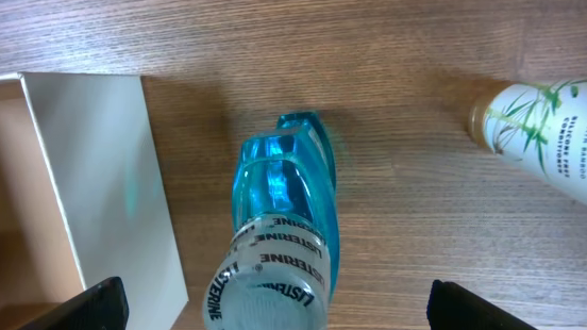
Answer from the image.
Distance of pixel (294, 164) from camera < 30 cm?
yes
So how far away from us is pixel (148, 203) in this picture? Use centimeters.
24.2 cm
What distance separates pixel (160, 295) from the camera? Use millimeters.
244 mm
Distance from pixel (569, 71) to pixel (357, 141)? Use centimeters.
13.9 cm
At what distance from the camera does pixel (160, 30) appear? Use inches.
9.4 in
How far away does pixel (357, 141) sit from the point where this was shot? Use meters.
0.244 m
